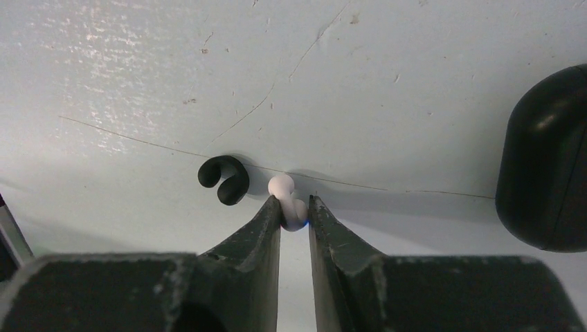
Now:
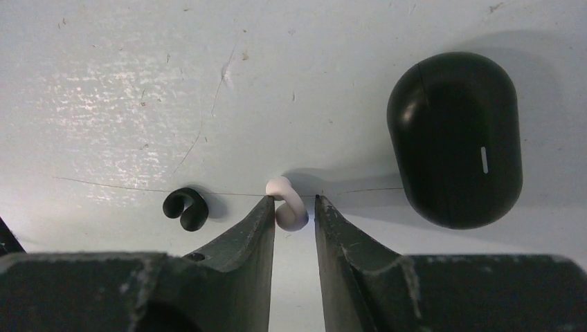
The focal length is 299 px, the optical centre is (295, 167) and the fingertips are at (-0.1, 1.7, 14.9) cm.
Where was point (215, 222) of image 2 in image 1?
[252, 199]
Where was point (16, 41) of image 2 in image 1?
out of view
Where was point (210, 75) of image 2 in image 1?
[302, 33]
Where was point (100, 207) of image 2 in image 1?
[111, 159]
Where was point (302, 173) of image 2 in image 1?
[373, 163]
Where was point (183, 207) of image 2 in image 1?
[219, 177]
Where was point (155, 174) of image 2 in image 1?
[193, 134]
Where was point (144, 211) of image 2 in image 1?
[166, 173]
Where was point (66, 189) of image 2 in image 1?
[73, 133]
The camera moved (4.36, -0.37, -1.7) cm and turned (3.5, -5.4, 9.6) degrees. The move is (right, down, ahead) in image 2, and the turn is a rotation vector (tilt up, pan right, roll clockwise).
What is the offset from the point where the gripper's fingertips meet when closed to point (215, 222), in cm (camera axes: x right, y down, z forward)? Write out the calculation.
In image 1: (252, 199)
Lens distortion: small
Without the rotation = (252, 199) rotated by (-3.5, 5.4, -9.6) degrees = (288, 222)
Disparity in x = 288 − 215 = 73 px
Pixels from centre = 288 − 295 = -7 px
Depth = (focal length × move right − pixels from centre × move ahead) / disparity = (299 × 4.36 − (-7) × (-1.7)) / 73 = (1303.64 − 11.9) / 73 = 1291.74 / 73 = 17.7 cm
Right of the camera = (x − centre x) × depth / focal length = (215 − 295) × 17.7 / 299 = -4.7 cm
Down from the camera = (y − centre y) × depth / focal length = (222 − 167) × 17.7 / 299 = 3.3 cm
Offset = (right, down, depth) − fingertips = (-4.7, 3.3, 17.7) − (-0.1, 1.7, 14.9) = (-4.6, 1.6, 2.8) cm
Would closing now pinch that exact spot? no
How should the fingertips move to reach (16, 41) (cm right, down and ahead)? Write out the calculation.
In image 1: out of view, so can't triangulate
Estimated depth ≈ 15.4 cm
Right of the camera = (x − centre x) × depth / focal length = (16 − 295) × 15.4 / 299 = -14.4 cm
Down from the camera = (y − centre y) × depth / focal length = (41 − 167) × 15.4 / 299 = -6.5 cm
Offset = (right, down, depth) − fingertips = (-14.4, -6.5, 15.4) − (-0.1, 1.7, 14.9) = (-14.3, -8.2, 0.5) cm
Would closing now pinch that exact spot? no
